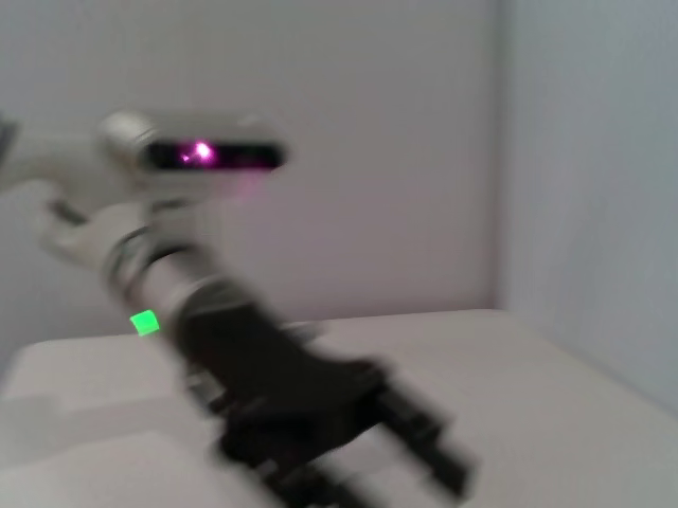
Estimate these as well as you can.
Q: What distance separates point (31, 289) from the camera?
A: 72.4 cm
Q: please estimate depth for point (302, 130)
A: 73.3 cm
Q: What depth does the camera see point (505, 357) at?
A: 67.8 cm
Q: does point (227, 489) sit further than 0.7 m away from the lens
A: No
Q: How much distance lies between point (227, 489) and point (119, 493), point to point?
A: 7.3 cm
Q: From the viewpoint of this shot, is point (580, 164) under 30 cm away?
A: No
